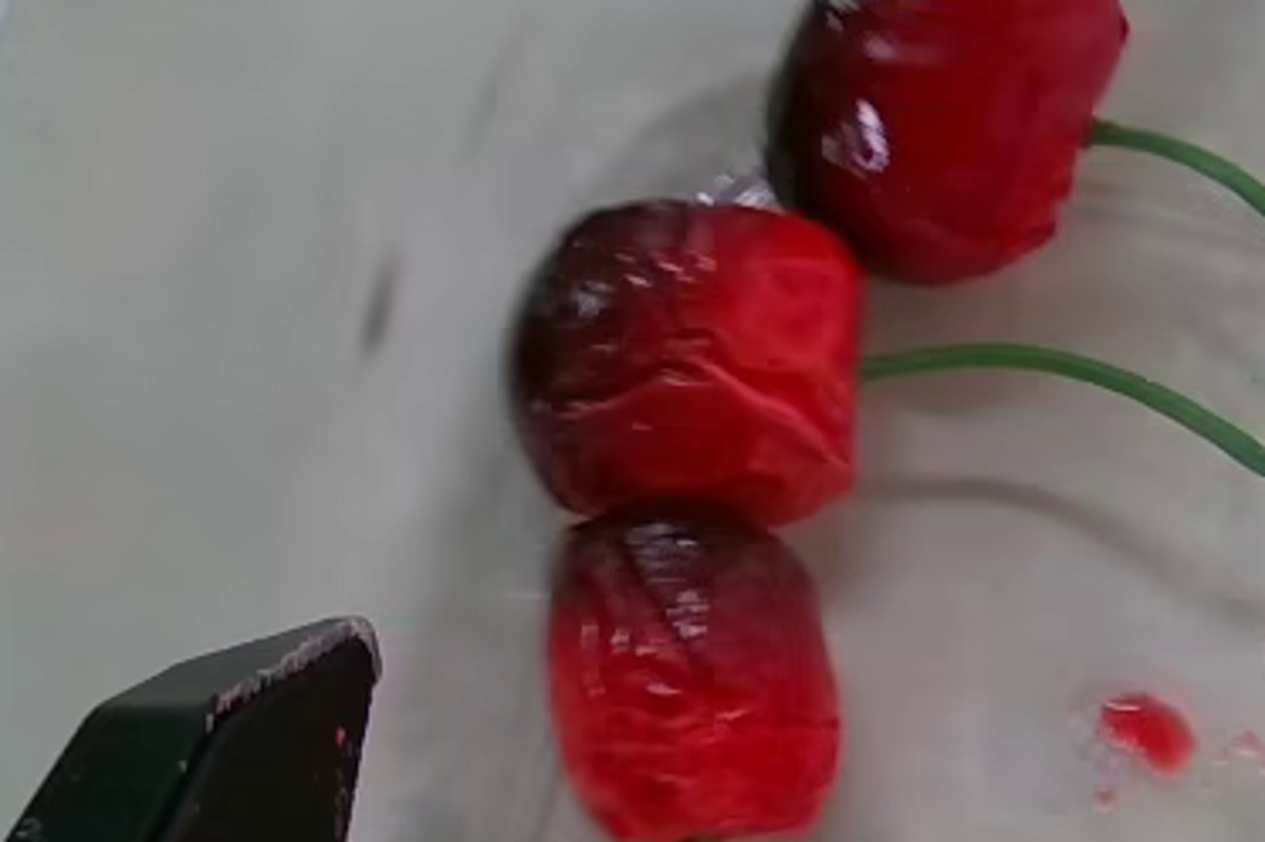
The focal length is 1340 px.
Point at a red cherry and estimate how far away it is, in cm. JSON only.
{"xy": [952, 62], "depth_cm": 11.2}
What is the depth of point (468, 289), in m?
0.13
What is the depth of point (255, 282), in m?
0.14
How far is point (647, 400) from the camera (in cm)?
11.3
